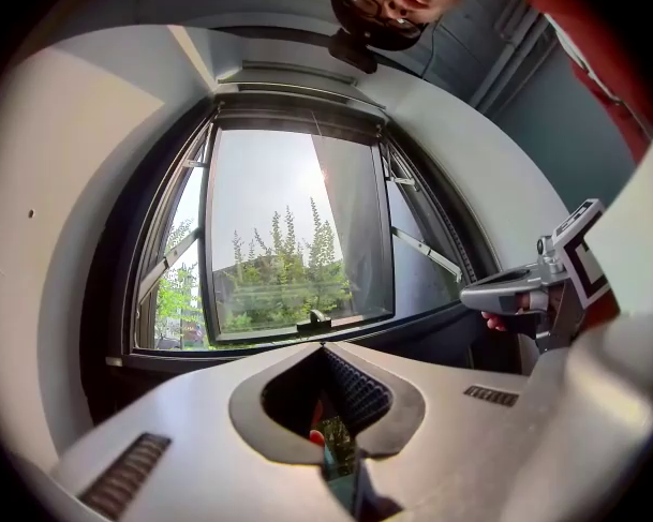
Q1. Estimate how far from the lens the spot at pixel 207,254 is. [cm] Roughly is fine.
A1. I'd say 43 cm.

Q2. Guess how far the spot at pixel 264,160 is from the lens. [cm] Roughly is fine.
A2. The camera is 50 cm from the spot at pixel 264,160.

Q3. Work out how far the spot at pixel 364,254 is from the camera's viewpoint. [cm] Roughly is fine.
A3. About 64 cm.

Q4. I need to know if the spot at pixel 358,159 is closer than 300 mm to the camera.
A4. no

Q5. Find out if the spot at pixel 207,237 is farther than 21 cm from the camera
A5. yes

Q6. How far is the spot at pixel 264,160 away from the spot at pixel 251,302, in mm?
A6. Straight line: 495 mm.

